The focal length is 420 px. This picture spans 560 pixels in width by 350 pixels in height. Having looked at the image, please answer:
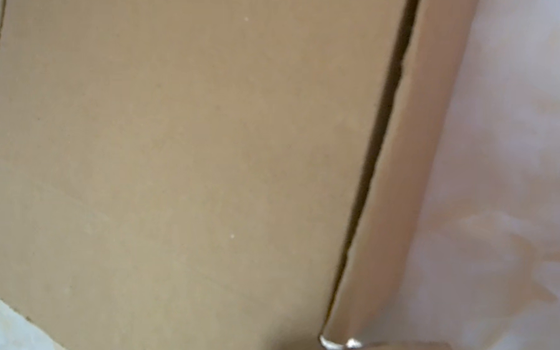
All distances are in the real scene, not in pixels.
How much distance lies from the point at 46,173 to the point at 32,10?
0.168 ft

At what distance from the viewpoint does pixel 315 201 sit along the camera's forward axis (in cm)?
9.2

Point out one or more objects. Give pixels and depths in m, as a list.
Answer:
- box (198,77): 0.108 m

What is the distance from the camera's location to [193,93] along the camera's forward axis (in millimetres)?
109

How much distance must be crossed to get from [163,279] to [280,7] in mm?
73

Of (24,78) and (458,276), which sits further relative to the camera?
(24,78)

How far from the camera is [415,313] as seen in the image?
13.3 cm

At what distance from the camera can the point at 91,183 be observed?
13.2cm

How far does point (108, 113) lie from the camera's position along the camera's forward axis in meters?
0.126

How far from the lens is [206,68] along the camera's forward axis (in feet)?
0.350

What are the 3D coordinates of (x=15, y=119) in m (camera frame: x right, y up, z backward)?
(-0.091, 0.018, -0.151)

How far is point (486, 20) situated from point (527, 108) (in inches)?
1.07

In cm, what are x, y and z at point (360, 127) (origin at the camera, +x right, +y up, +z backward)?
(1.7, 0.9, -8.6)

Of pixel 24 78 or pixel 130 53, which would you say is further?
pixel 24 78

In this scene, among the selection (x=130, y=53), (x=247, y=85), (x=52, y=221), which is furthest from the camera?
(x=52, y=221)

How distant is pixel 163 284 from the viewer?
0.381 feet

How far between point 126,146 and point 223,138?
0.035 meters

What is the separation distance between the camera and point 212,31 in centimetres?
10.5
